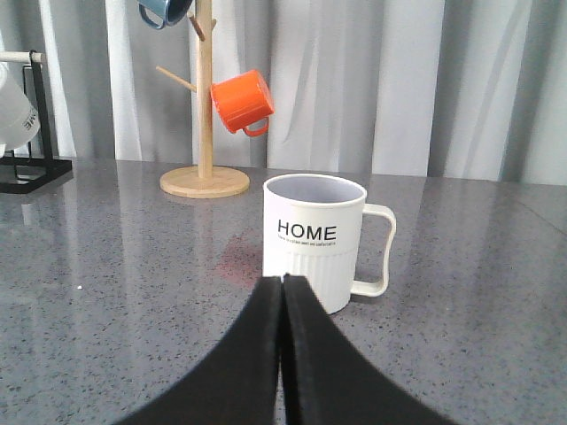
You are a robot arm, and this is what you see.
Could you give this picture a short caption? White HOME mug on a speckled counter
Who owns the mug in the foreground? Can't tell from the photo.
Next: depth of pixel (18, 136) minus depth of the cup near (312, 241). Report lengths in cm. Digits only. 25.2
Report the depth value at pixel (426, 73). Report lengths in cm. Digits only. 68.9
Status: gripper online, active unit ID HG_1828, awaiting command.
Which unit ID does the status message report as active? The active unit ID is HG_1828.
which one is more distant pixel (333, 68) or pixel (27, 305) pixel (333, 68)
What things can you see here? Several mugs, a wooden stand, a black rack, a speckled countertop, a pale curtain and dark gripper jaws.
